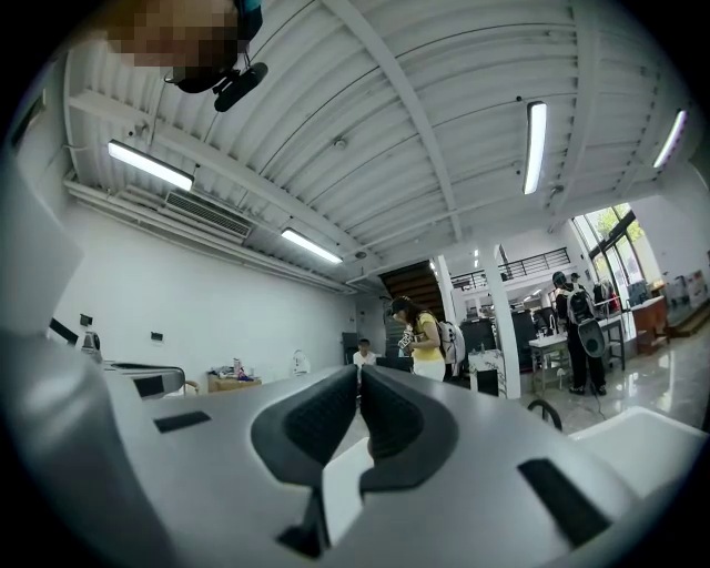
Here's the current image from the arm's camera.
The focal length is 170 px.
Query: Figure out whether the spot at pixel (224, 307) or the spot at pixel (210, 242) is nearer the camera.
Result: spot at pixel (210, 242)
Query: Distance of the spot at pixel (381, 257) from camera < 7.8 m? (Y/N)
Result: Y
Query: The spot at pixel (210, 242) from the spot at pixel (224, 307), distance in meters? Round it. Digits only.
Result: 1.1
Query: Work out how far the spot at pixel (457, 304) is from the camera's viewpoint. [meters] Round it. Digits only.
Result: 4.0
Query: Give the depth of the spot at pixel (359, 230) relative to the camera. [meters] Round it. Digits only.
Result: 2.8
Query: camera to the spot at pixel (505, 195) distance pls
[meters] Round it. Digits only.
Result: 1.8
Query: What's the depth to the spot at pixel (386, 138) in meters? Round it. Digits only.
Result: 1.3
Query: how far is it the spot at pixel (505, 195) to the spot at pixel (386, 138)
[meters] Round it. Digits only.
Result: 1.8
